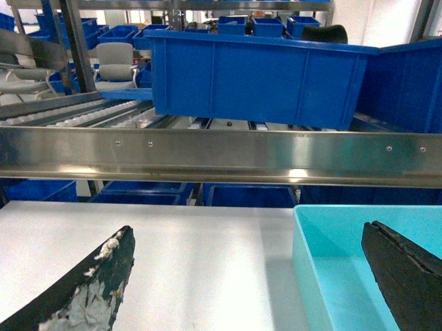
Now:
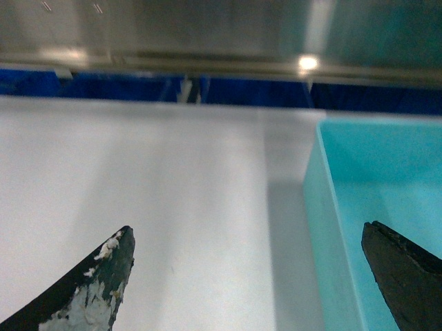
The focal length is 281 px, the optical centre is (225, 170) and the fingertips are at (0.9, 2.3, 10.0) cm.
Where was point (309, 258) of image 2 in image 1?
[302, 313]
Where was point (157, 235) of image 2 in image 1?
[179, 298]
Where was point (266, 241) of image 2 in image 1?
[267, 301]
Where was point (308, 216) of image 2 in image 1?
[298, 281]
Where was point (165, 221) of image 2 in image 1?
[184, 288]
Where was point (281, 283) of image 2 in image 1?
out of view
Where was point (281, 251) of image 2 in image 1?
[279, 309]
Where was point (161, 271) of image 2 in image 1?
[184, 326]
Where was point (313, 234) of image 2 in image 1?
[303, 292]
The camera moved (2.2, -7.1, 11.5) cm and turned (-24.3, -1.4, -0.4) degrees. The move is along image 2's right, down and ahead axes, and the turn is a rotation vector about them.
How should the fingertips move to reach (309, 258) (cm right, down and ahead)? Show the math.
Match in image 1: (302, 313)
Lens distortion: small
Without the rotation = (302, 313) rotated by (24.3, 1.4, 0.4) degrees = (300, 184)
Disparity in y = 184 - 258 = -74 px
Pixels from centre = 184 - 170 = 14 px
Depth = (focal length * move down - pixels from centre * move ahead) / disparity = (281 * (-7.1) - 14 * 11.5) / (-74) = (-1995.1 - 161) / (-74) = -2156.1 / (-74) = 29.1 cm
Right of the camera = (x - centre x) * depth / focal length = (309 - 225) * 29.1 / 281 = 8.7 cm
Down from the camera = (y - centre y) * depth / focal length = (258 - 170) * 29.1 / 281 = 9.1 cm
From the fingertips = (right, down, depth) - fingertips = (8.7, 9.1, 29.1) - (0.9, 2.3, 10.0) = (7.8, 6.8, 19.1) cm
Would closing now pinch that exact spot? no
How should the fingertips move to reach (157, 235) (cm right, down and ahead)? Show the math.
Match in image 1: (179, 298)
Lens distortion: small
Without the rotation = (179, 298) rotated by (24.3, 1.4, 0.4) degrees = (190, 170)
Disparity in y = 170 - 235 = -65 px
Pixels from centre = 170 - 170 = 0 px
Depth = (focal length * move down - pixels from centre * move ahead) / disparity = (281 * (-7.1) - 0 * 11.5) / (-65) = (-1995.1 - 0) / (-65) = -1995.1 / (-65) = 30.7 cm
Right of the camera = (x - centre x) * depth / focal length = (157 - 225) * 30.7 / 281 = -7.4 cm
Down from the camera = (y - centre y) * depth / focal length = (235 - 170) * 30.7 / 281 = 7.1 cm
From the fingertips = (right, down, depth) - fingertips = (-7.4, 7.1, 30.7) - (0.9, 2.3, 10.0) = (-8.3, 4.8, 20.7) cm
Would closing now pinch that exact spot? no
